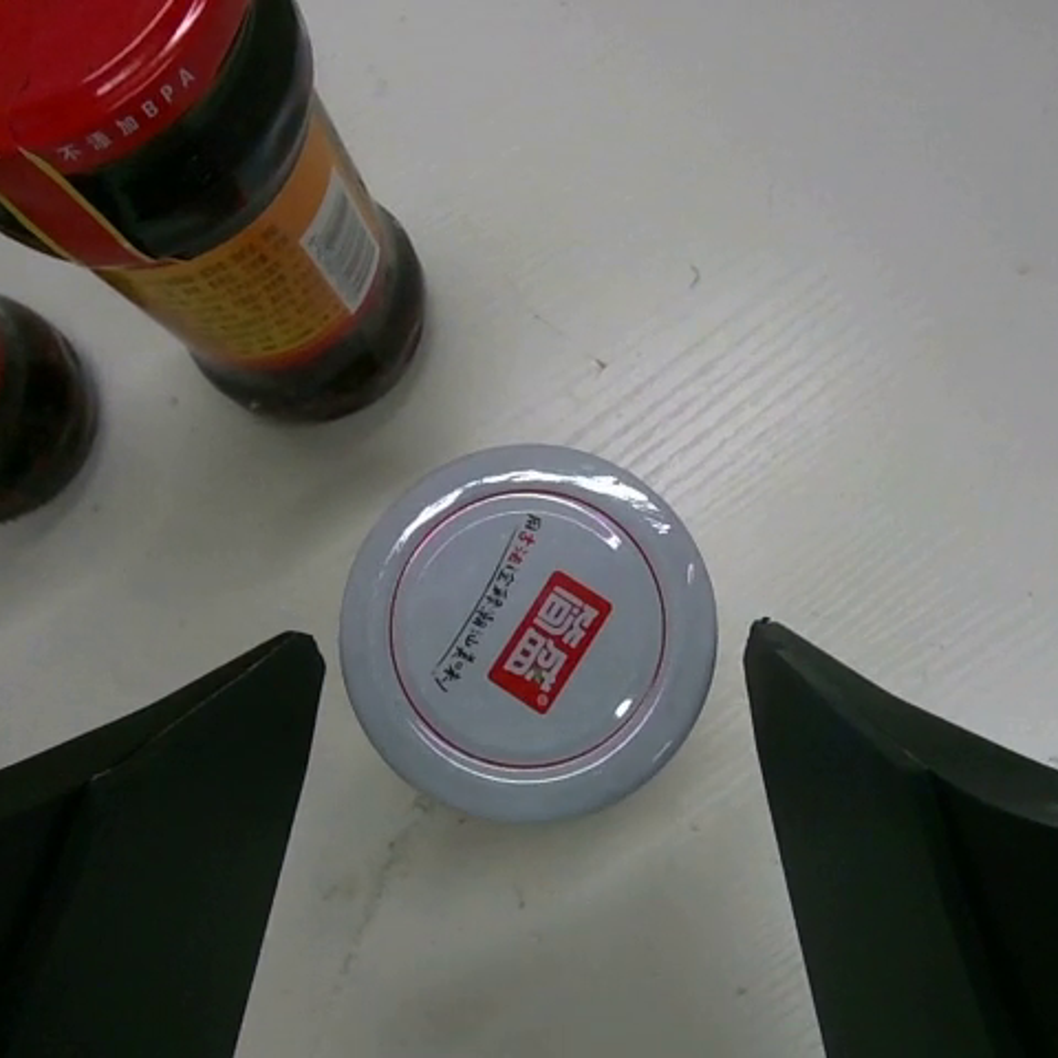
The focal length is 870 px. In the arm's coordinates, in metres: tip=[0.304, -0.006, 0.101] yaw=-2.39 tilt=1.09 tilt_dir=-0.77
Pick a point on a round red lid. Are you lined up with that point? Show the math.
Round red lid: at (73, 82)
Spot straight below the gripper: (530, 648)
Offset right in the picture ≈ -0.053 m
Offset up in the picture ≈ 0.073 m
Picture right, in the arm's axes = (cos(yaw), sin(yaw)) = (cos(-2.39), sin(-2.39)) = (-0.731, -0.683)
Picture up, in the arm's axes = (-sin(yaw), cos(yaw)) = (0.683, -0.731)
Move = offset right × picture right + offset up × picture up = -0.053 × (-0.731, -0.683) + 0.073 × (0.683, -0.731) = (0.089, -0.017) m
Target = tip + move = (0.304, -0.006) + (0.089, -0.017) = (0.393, -0.023) m
Length of the move = √(0.089² + (-0.017)²) = 0.091 m
Lined up (within 0.02 m)? 0.091 ≥ 0.02, so no
